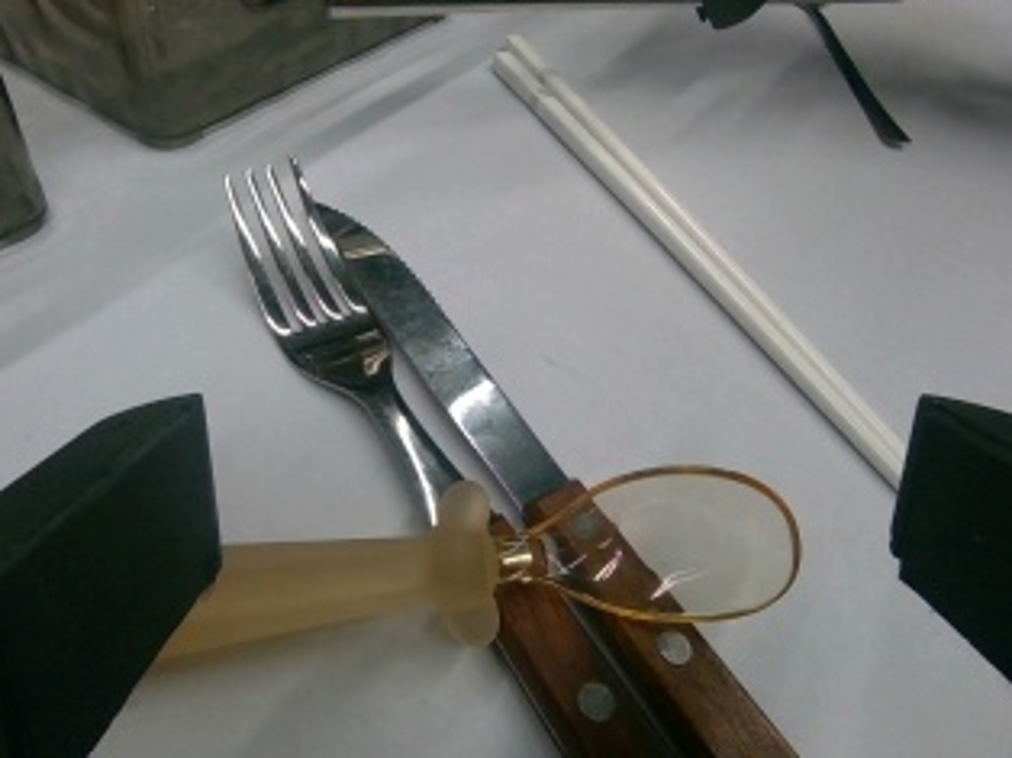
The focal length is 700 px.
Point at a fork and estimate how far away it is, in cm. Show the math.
Position in the image: (320, 324)
Edge pixels: (299, 364), (376, 324)
Size in pixels = √((376 − 299)² + (364 − 324)²) = 87 px
Real size ≈ 2.1 cm
Distance = focal length × real size ÷ size in pixels = 700 × 2.1 ÷ 87 = 16.9 cm
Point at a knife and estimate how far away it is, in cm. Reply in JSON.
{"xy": [633, 688], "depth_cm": 11.5}
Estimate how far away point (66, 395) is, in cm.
14.6
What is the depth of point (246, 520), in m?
0.13
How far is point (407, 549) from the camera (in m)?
0.11
